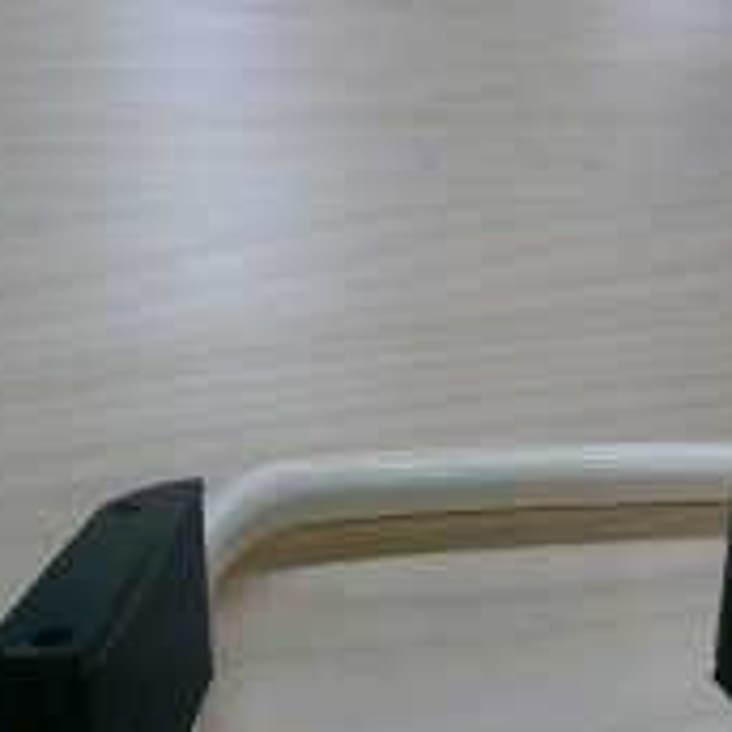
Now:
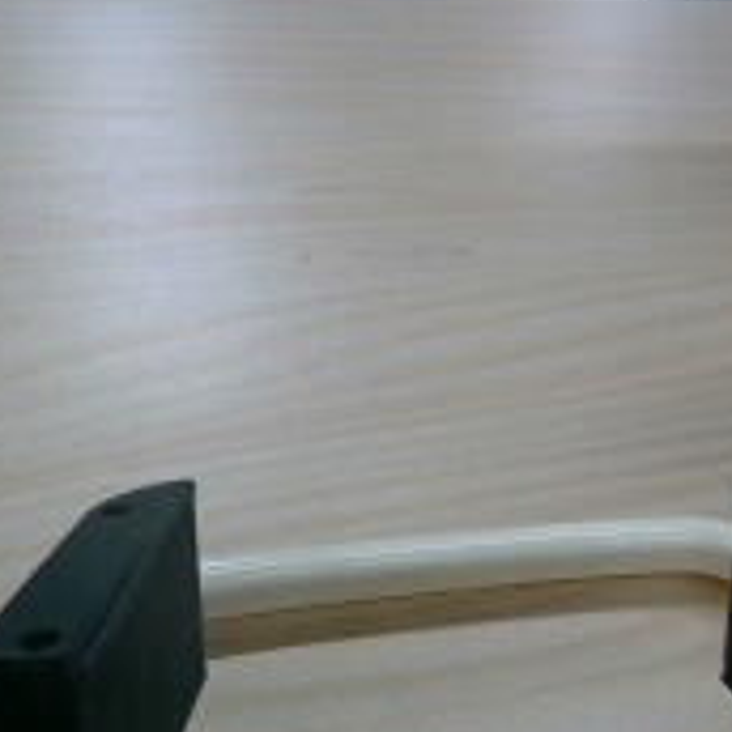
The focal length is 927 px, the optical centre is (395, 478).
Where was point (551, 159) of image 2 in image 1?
[682, 74]
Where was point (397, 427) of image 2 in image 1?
[533, 338]
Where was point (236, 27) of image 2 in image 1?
out of view
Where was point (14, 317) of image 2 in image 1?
[136, 207]
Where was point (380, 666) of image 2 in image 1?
[524, 578]
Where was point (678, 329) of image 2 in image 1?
out of view
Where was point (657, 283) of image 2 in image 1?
out of view
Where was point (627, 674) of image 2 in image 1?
out of view
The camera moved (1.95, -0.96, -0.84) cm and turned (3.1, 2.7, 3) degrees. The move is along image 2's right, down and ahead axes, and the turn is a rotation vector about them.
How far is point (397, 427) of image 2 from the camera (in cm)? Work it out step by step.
Same point in image 1: (533, 338)
Lens distortion: small
Corrected for the turn = (533, 338) rotated by (-3.1, -2.7, -3) degrees = (482, 384)
Shift in x = 482 - 397 = 85 px
Pixels from centre = 482 - 395 = 87 px
Depth = (focal length × move right - pixels from centre × move ahead) / shift = (927 × 1.95 - 87 × (-0.84)) / 85 = (1807.65 - (-73.08)) / 85 = 1880.73 / 85 = 22.1 cm
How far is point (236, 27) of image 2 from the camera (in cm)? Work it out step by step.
Same point in image 1: out of view, so can't triangulate
Depth ≈ 36.9 cm
